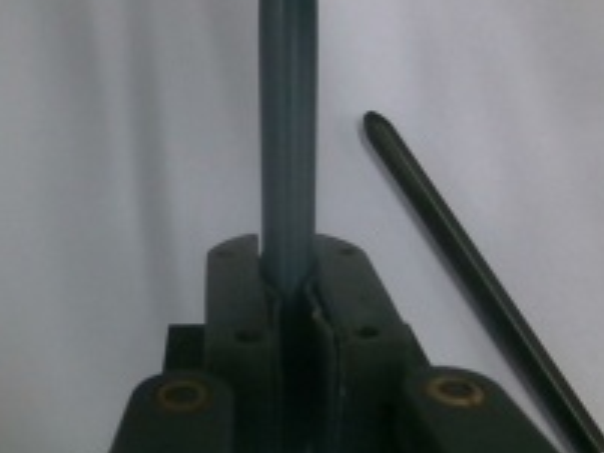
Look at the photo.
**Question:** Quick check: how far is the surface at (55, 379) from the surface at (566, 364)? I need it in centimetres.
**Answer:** 12.9 cm

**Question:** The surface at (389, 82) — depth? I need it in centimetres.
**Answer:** 19.0 cm

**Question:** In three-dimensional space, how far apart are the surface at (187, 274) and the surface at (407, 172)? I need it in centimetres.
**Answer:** 6.3 cm

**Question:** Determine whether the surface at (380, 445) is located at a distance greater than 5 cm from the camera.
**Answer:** Yes

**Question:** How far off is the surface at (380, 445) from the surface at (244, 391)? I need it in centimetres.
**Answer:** 1.7 cm

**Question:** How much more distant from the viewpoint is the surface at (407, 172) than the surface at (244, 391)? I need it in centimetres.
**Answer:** 10.2 cm

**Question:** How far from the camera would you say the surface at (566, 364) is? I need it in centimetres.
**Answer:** 17.3 cm

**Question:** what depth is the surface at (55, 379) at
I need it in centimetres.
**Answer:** 15.4 cm

